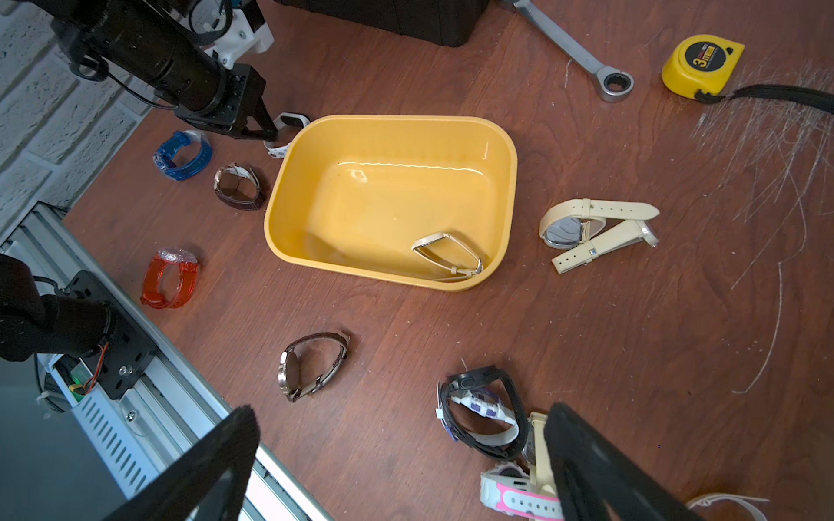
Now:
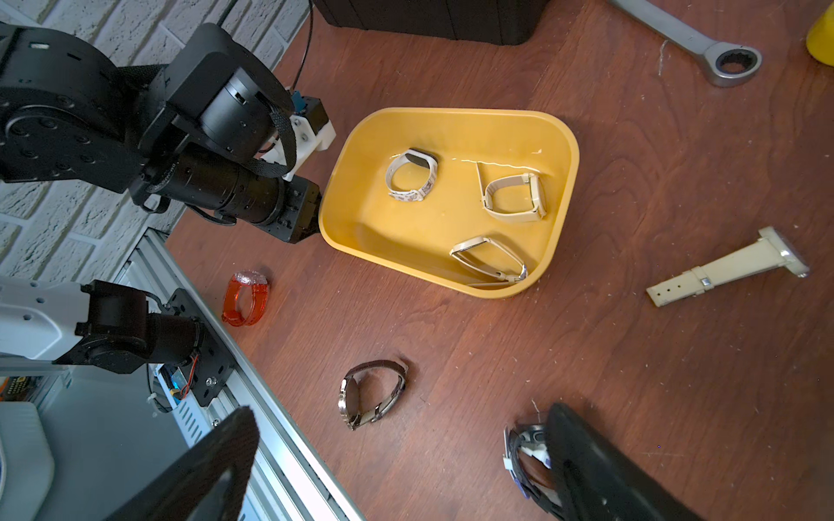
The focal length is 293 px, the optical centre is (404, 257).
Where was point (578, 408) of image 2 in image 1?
[498, 361]
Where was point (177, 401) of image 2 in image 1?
[79, 397]
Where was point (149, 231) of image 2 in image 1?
[39, 206]
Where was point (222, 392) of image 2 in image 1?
[139, 382]
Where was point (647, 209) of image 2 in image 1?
[554, 195]
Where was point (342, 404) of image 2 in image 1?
[281, 377]
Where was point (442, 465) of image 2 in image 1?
[381, 426]
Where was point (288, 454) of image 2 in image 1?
hidden
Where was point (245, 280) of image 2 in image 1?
[171, 258]
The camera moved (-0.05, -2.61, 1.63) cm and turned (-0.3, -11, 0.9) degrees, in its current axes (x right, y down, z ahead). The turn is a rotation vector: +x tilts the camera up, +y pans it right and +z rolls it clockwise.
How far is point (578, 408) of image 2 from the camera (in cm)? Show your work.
Same point in image 1: (498, 361)
Lens distortion: small, but non-square pixels can throw off triangulation
Depth ≈ 23.9 cm
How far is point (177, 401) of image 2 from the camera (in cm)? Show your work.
Same point in image 1: (79, 397)
Lens distortion: small, but non-square pixels can throw off triangulation
Depth ≈ 41.5 cm
